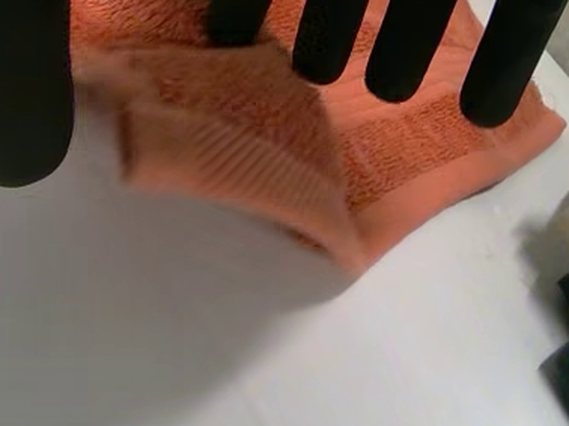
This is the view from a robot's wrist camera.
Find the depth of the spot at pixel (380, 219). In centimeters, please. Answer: 19.7 cm.
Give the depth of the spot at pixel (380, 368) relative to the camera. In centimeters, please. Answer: 16.4 cm.
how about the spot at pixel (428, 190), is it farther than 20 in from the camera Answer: Nope.
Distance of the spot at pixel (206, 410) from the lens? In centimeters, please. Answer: 12.4 cm.
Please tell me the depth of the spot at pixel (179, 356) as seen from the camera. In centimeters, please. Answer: 12.6 cm.
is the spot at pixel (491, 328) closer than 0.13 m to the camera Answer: Nope.
